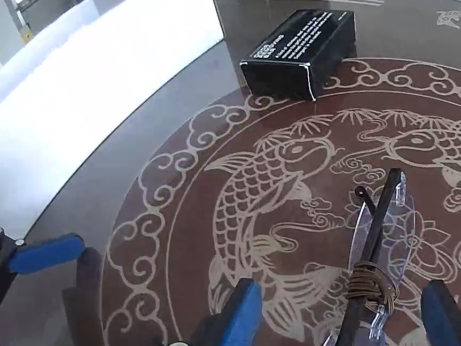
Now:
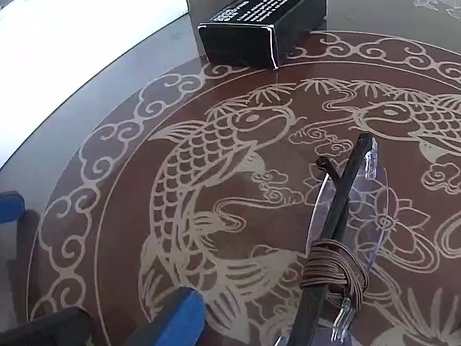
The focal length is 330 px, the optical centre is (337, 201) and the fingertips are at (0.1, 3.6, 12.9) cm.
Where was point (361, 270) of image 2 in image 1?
[392, 282]
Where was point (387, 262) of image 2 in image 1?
[414, 275]
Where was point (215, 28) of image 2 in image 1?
[256, 64]
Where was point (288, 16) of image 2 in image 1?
[322, 51]
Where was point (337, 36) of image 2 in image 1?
[367, 64]
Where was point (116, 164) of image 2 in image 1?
[176, 192]
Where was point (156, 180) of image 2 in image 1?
[216, 207]
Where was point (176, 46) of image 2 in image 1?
[216, 75]
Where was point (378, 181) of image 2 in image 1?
[407, 206]
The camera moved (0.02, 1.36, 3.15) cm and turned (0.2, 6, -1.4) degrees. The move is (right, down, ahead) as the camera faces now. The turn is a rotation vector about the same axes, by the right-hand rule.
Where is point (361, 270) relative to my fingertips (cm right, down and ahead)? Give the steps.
Match in image 1: (392, 282)
Lens distortion: too large to triangulate
Depth by eye: about 11.0 cm
Right of the camera = (x - centre x) * depth / focal length = (361 - 337) * 11.0 / 330 = 0.8 cm
Down from the camera = (y - centre y) * depth / focal length = (270 - 201) * 11.0 / 330 = 2.3 cm
Offset = (right, down, depth) - fingertips = (0.8, 2.3, 11.0) - (0.1, 3.6, 12.9) = (0.7, -1.3, -1.9) cm
Would closing now pinch that exact spot? maybe
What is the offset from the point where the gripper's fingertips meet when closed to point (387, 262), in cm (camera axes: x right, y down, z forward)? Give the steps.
Match in image 1: (414, 275)
Lens distortion: too large to triangulate
Depth by eye: about 13.6 cm
Right of the camera = (x - centre x) * depth / focal length = (387 - 337) * 13.6 / 330 = 2.1 cm
Down from the camera = (y - centre y) * depth / focal length = (262 - 201) * 13.6 / 330 = 2.5 cm
Offset = (right, down, depth) - fingertips = (2.1, 2.5, 13.6) - (0.1, 3.6, 12.9) = (2.0, -1.1, 0.7) cm
Would closing now pinch that exact spot? maybe
